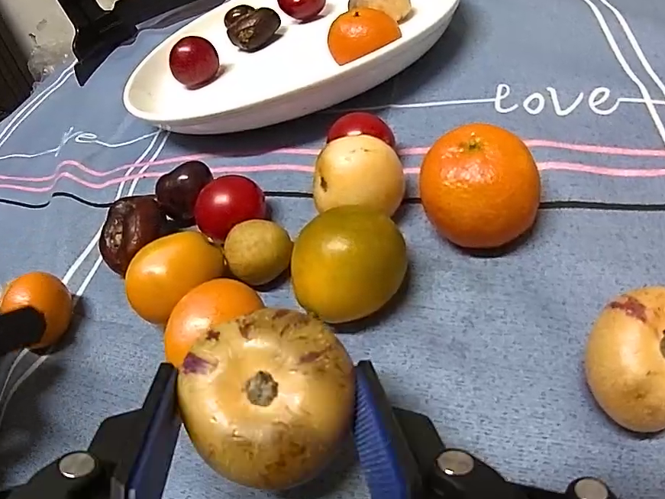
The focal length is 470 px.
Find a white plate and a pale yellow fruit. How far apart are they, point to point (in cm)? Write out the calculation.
White plate: at (289, 89), depth ≈ 21.8 cm
Pale yellow fruit: at (357, 169), depth ≈ 16.9 cm
Offset across the image ≈ 5.3 cm
Depth offset = 21.8 - 16.9 = 4.9 cm
Total distance = √(offset across the image² + depth offset²) = √(5.3² + 4.9²) = 7.2 cm
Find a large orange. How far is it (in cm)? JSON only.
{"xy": [480, 186], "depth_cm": 14.0}
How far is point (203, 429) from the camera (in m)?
0.10
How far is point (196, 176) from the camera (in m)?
0.23
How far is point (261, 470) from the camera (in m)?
0.10
